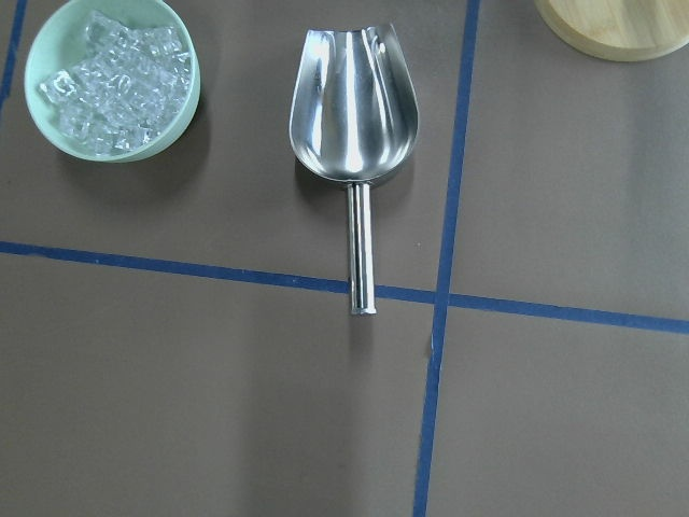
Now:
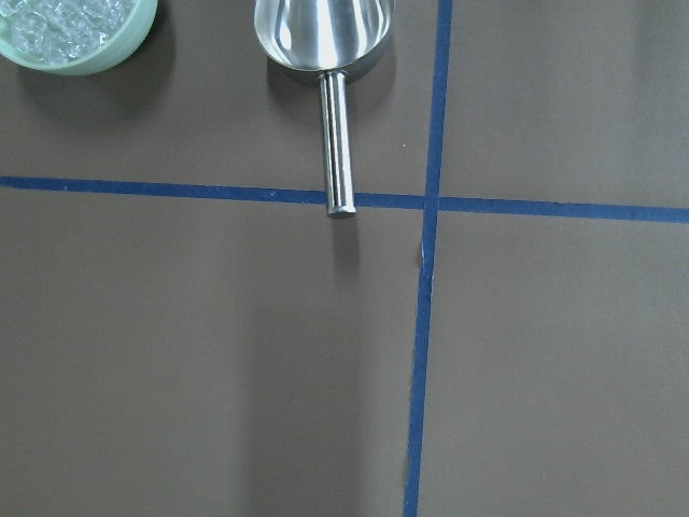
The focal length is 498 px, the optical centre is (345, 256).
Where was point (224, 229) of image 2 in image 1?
[246, 311]
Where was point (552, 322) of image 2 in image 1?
[549, 417]
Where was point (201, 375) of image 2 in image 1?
[217, 449]
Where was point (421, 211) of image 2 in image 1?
[432, 306]
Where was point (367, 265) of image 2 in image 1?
[380, 353]
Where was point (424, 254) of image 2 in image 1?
[433, 346]
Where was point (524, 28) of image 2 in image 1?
[532, 145]
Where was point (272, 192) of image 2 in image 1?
[294, 279]
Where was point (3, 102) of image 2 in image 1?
[41, 176]
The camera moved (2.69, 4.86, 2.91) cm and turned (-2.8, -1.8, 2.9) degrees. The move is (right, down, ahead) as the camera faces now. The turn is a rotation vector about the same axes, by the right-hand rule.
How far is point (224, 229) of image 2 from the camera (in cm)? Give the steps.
Match in image 1: (246, 311)
Lens distortion: small
Without the rotation = (246, 311) rotated by (2.8, 1.8, -2.9) degrees = (265, 291)
Disparity in y = 291 - 229 = 62 px
Pixels from centre = 291 - 256 = 35 px
Depth = (focal length * move down - pixels from centre * move ahead) / disparity = (498 * 4.86 - 35 * 2.91) / 62 = (2420.28 - 101.85) / 62 = 2318.43 / 62 = 37.4 cm
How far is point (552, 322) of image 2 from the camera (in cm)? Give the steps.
Match in image 1: (549, 417)
Lens distortion: small
Without the rotation = (549, 417) rotated by (2.8, 1.8, -2.9) degrees = (572, 382)
Disparity in y = 382 - 322 = 60 px
Pixels from centre = 382 - 256 = 126 px
Depth = (focal length * move down - pixels from centre * move ahead) / disparity = (498 * 4.86 - 126 * 2.91) / 60 = (2420.28 - 366.66) / 60 = 2053.62 / 60 = 34.2 cm
